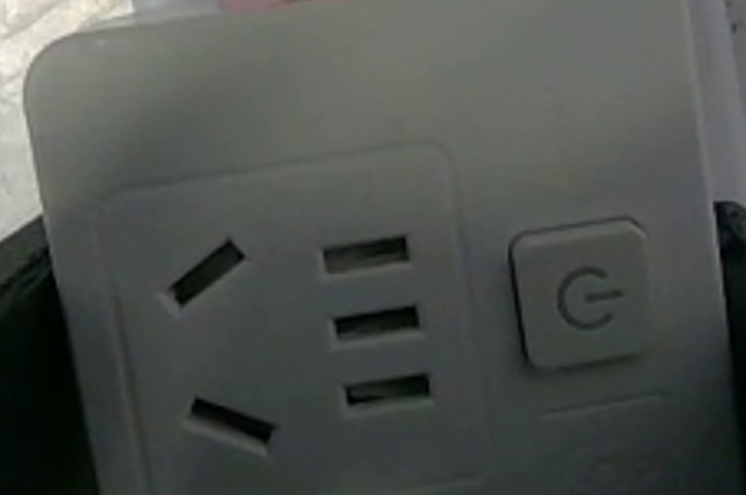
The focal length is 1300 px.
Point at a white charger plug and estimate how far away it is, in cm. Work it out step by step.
Pixel: (384, 235)
Edges: (76, 356), (714, 247)
Size in pixels = sqrt((714 - 76)^2 + (356 - 247)^2) = 647 px
Actual size: about 5.7 cm
Distance = focal length * actual size / size in pixels = 1300 * 5.7 / 647 = 11.5 cm
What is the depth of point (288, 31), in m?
0.113
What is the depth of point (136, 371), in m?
0.114
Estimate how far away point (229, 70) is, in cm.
11.2
